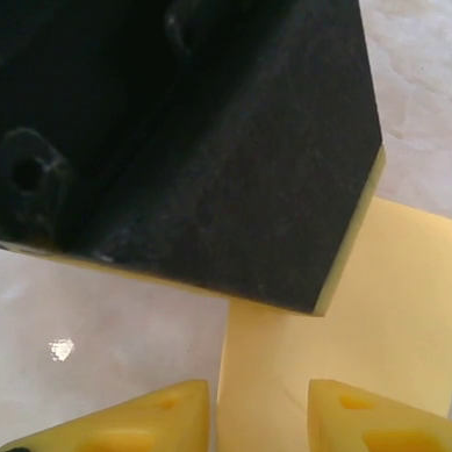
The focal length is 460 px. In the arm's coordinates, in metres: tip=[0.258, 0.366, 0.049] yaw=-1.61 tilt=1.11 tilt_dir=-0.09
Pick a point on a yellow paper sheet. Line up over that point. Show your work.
Yellow paper sheet: pixel (406, 367)
Spot straight below the gripper: (244, 442)
Offset right in the picture ≈ 0.046 m
Offset up in the picture ≈ 0.020 m
Picture right, in the arm's axes = (cos(yaw), sin(yaw)) = (cos(-1.61), sin(-1.61)) = (-0.039, -0.999)
Picture up, in the arm's axes = (-sin(yaw), cos(yaw)) = (0.999, -0.039)
Move = offset right · picture right + offset up · picture up = 0.046 · (-0.039, -0.999) + 0.020 · (0.999, -0.039) = (0.018, -0.047) m
Target = tip + move = (0.258, 0.366) + (0.018, -0.047) = (0.276, 0.319) m
Distance to move = √(0.018² + (-0.047)²) = 0.050 m
Already lined up (within 0.02 m)? 0.050 ≥ 0.02, so no
